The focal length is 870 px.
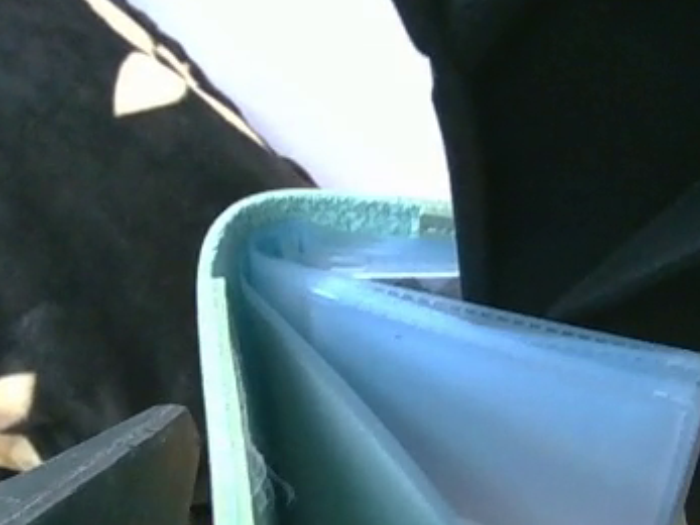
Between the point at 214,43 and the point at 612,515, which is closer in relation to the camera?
the point at 612,515

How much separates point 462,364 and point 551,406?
1.2cm

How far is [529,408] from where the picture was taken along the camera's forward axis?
4.28 inches

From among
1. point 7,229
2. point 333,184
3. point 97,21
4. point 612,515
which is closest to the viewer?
point 612,515

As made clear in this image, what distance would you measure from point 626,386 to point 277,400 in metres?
0.048

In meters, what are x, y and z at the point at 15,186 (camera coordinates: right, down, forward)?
(-0.186, -0.041, 0.507)

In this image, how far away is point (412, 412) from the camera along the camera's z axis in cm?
11.7

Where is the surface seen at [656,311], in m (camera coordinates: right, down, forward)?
(0.038, 0.006, 0.104)

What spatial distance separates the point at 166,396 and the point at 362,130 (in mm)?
382

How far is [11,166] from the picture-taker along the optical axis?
50.7cm

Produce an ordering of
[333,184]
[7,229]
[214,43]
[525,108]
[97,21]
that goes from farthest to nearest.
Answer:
[333,184] → [214,43] → [97,21] → [7,229] → [525,108]

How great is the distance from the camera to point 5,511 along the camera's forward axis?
0.101 m

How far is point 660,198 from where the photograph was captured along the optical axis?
0.093 metres

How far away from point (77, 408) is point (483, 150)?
479 millimetres

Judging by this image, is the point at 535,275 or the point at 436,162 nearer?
the point at 535,275

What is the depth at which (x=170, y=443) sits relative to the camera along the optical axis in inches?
5.68

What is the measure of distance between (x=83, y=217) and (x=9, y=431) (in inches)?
5.51

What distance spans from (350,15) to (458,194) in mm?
751

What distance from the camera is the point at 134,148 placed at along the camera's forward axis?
1.796 ft

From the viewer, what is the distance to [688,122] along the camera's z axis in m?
0.085

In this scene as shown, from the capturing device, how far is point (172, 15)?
29.34 inches

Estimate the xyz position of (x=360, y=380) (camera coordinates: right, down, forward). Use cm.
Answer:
(0.2, 1.6, 11.9)
